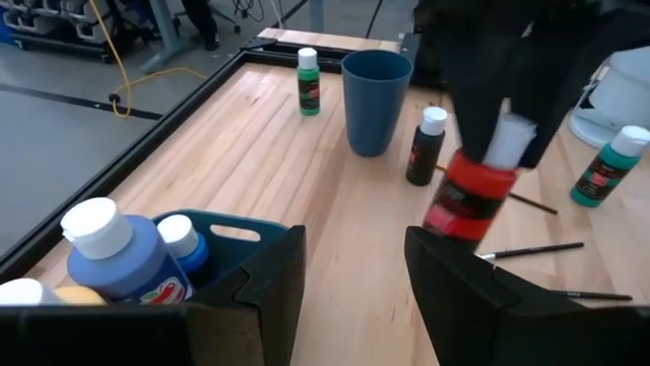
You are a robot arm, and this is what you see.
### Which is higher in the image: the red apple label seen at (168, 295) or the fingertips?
the fingertips

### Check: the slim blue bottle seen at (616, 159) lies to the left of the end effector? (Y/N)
N

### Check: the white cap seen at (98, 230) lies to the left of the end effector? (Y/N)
Y

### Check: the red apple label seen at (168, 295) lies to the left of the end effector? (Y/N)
Y

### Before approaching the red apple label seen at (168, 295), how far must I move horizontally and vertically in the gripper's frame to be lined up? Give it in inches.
4.5 to the left, 3.3 down

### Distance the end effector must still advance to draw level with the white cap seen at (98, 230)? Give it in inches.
2.1

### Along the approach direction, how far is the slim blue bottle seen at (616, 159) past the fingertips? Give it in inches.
9.5

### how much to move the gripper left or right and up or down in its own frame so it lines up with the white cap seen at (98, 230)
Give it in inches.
5.1 to the left, 0.9 down

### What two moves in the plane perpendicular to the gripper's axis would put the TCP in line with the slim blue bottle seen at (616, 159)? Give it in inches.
11.8 to the right, 1.4 down

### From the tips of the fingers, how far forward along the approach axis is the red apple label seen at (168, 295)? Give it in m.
0.078

